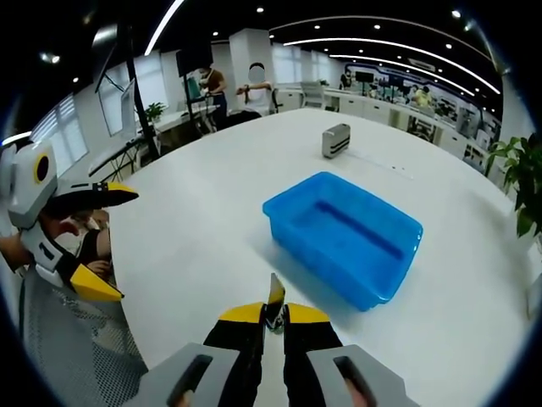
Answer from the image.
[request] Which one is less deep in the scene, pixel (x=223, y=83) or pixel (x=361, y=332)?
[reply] Pixel (x=361, y=332) is closer.
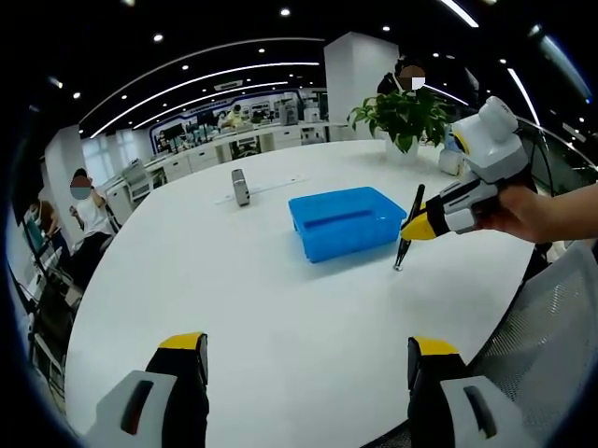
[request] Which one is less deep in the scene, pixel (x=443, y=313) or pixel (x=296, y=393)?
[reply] Pixel (x=296, y=393) is closer.
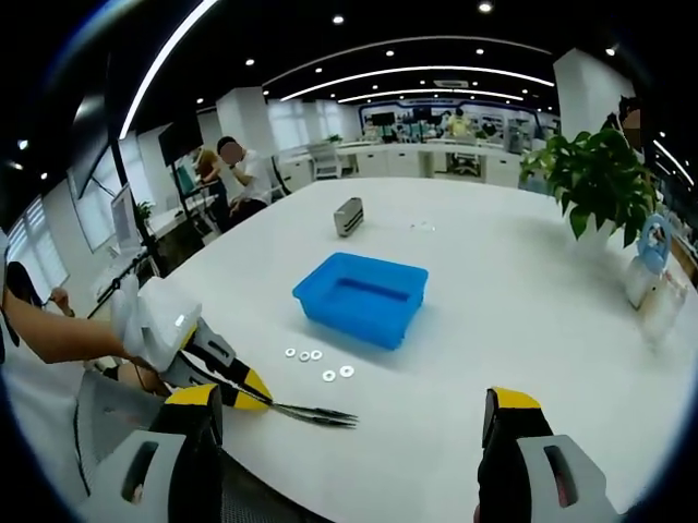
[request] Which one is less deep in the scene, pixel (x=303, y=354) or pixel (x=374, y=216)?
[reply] Pixel (x=303, y=354) is closer.
